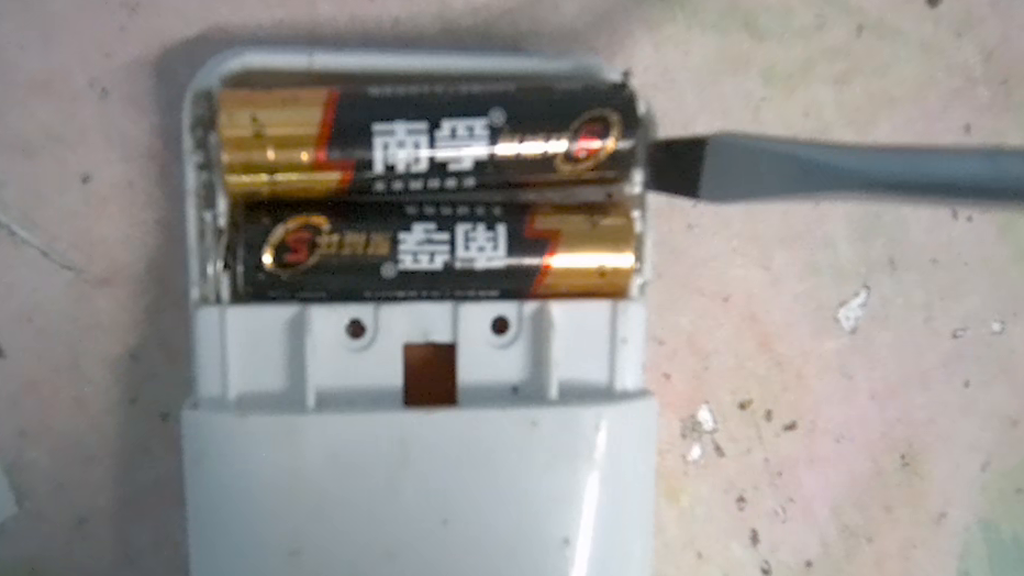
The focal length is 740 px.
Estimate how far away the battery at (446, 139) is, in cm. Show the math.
Physical size ≈ 4.3 cm
Opposite edges: (220, 143), (640, 137)
Apparent size = √((640 − 220)² + (143 − 137)²) = 420 px
Distance = focal length × physical size ÷ apparent size = 740 × 4.3 ÷ 420 = 7.6 cm
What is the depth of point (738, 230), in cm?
10.9
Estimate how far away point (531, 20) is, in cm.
9.5
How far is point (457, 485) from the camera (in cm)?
8.0
